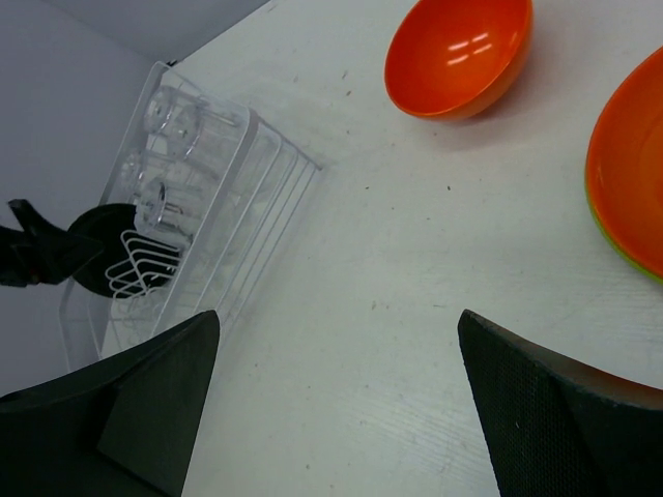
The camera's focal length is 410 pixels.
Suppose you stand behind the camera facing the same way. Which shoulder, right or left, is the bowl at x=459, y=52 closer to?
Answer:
Right.
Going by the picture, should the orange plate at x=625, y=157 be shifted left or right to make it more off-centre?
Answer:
Right.
